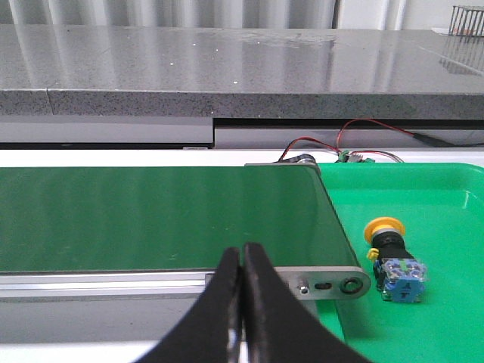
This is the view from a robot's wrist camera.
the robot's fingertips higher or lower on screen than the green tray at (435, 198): lower
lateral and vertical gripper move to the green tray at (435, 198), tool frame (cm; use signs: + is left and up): (-24, -12)
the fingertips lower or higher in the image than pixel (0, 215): lower
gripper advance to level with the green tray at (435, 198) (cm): 33
